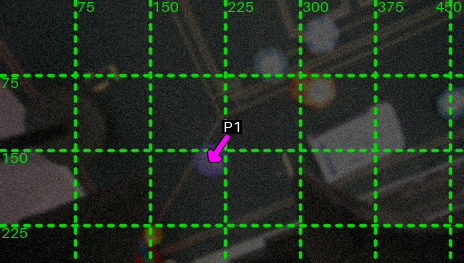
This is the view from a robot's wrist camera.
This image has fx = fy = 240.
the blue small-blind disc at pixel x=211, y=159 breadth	5 centimeters.
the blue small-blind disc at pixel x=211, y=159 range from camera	33 centimeters.
